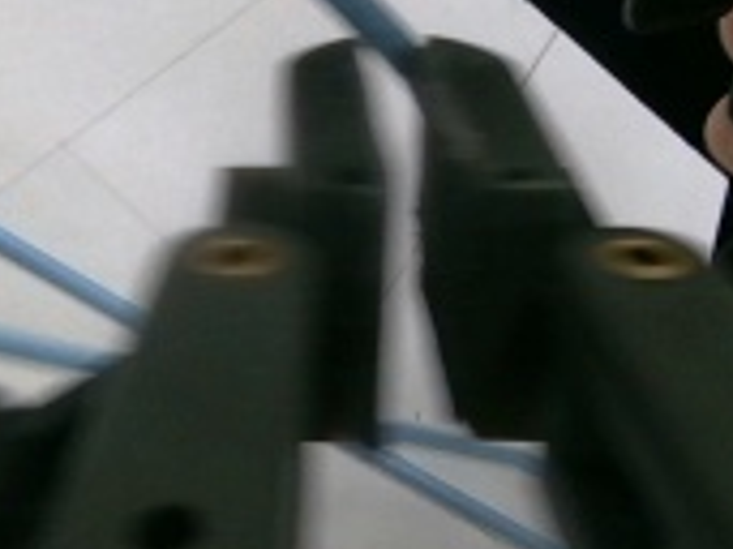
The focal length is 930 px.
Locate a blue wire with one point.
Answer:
[362,15]

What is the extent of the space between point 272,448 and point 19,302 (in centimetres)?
16.3

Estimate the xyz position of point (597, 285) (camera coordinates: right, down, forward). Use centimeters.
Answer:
(1.9, 0.1, 7.7)

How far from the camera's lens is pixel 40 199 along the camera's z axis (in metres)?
0.221

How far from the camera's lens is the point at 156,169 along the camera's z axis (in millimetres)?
247

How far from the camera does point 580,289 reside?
77 millimetres

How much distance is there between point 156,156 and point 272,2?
9.2cm

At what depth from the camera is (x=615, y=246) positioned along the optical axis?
8.2 cm

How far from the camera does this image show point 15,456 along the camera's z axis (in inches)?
2.46

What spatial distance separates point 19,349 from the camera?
0.197 metres

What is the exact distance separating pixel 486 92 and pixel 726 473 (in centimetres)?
5.6

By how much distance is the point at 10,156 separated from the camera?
0.222m

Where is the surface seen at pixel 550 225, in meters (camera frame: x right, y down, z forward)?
(0.017, -0.005, 0.087)

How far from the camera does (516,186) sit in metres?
0.086
